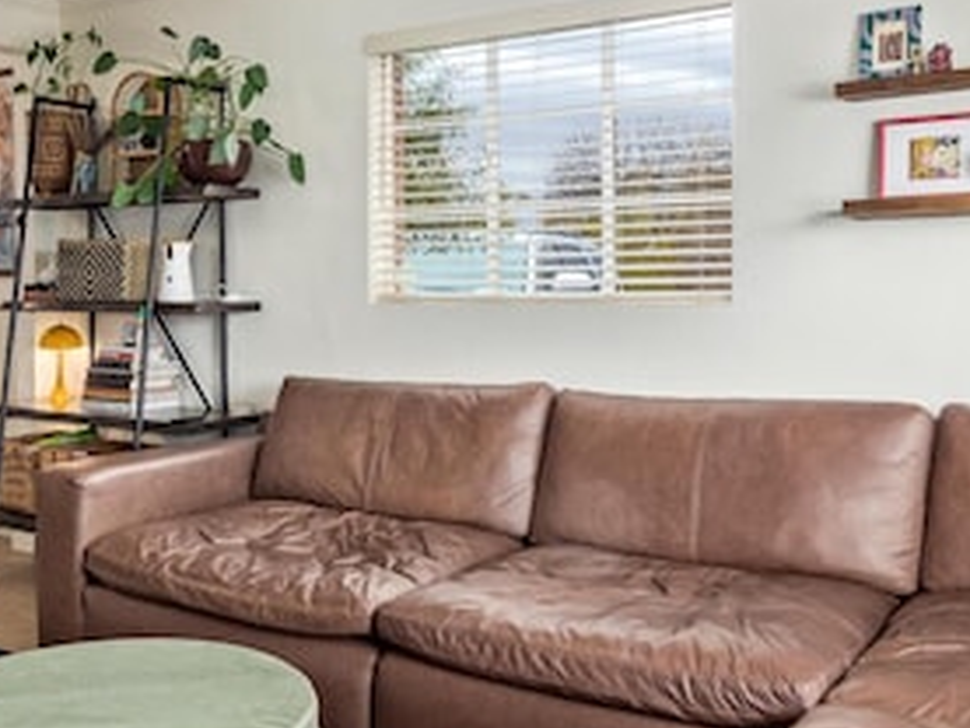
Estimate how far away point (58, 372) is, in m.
4.744
